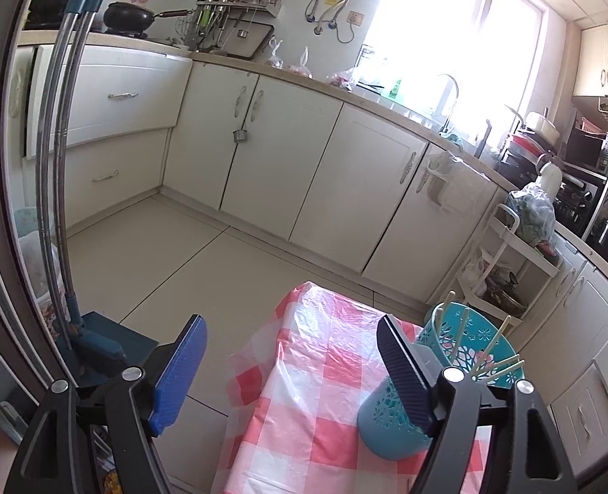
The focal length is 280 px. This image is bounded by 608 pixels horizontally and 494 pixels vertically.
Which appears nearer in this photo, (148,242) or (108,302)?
(108,302)

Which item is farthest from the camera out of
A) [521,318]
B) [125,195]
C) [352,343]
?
[125,195]

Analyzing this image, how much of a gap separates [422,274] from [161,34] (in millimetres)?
2011

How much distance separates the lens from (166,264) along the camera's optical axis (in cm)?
94.4

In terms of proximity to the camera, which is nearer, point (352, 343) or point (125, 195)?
point (352, 343)

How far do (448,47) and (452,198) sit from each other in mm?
1096

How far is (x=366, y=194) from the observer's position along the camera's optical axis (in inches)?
42.96

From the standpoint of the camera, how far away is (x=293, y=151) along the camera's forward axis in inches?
42.35

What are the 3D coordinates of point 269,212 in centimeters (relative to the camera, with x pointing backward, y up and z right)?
(-122.7, 15.7, -15.4)

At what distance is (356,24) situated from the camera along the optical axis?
1.175 m

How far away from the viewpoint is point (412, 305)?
4.142ft

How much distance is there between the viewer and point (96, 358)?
1.272 ft

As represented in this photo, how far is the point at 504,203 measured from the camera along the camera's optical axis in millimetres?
909

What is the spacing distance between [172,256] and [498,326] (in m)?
1.460

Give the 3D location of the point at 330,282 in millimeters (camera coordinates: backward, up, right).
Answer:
(-1237, -161, 122)

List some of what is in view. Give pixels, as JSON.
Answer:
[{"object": "blue dustpan", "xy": [113, 340]}]

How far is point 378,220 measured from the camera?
3.687ft

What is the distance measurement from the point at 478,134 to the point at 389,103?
0.584 metres
